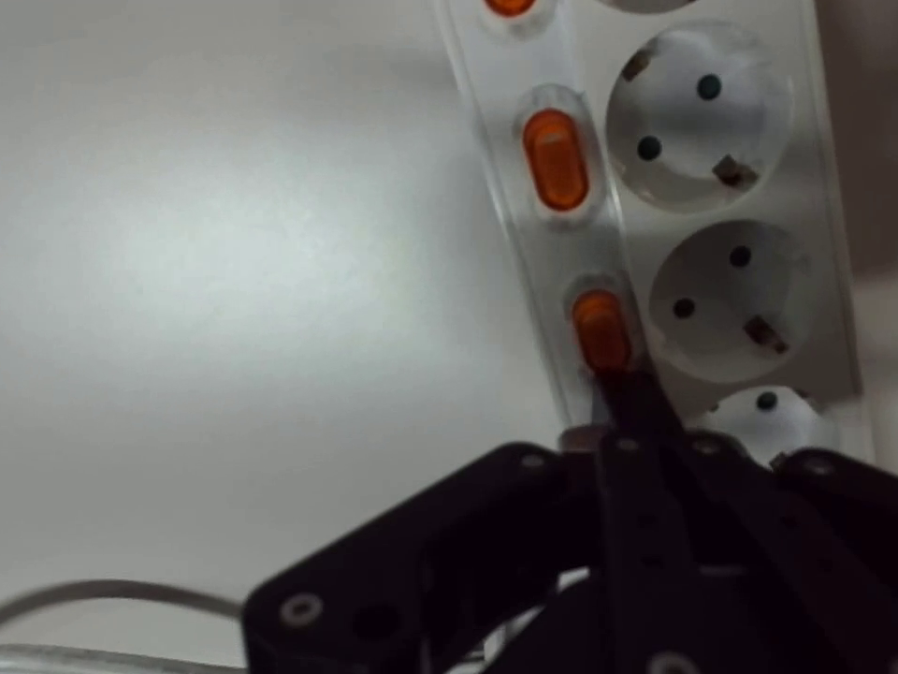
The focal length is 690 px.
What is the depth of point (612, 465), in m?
0.119
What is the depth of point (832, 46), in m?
0.180
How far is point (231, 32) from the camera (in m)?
0.178
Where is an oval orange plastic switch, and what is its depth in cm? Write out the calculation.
Pixel: (602, 327)
Opposite edges: (591, 290), (611, 373)
Apparent size = √((611 − 591)² + (373 − 290)²) = 85 px
Physical size ≈ 2.1 cm
Depth = focal length × physical size ÷ apparent size = 690 × 2.1 ÷ 85 = 17.0 cm
